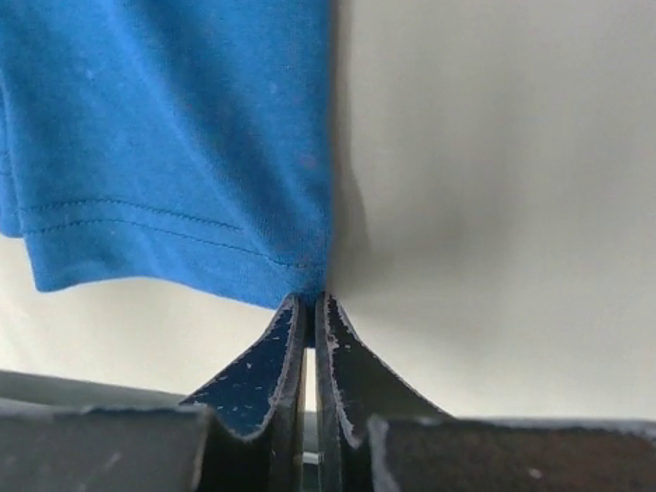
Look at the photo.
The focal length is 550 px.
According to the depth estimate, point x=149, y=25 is 5.0 in from the camera.
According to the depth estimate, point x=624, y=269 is 4.7 in from the camera.
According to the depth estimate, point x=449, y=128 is 4.7 in from the camera.
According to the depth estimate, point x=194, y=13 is 4.9 in from the camera.
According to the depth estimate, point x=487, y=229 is 5.0 in from the camera.
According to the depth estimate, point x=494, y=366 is 5.6 in from the camera.
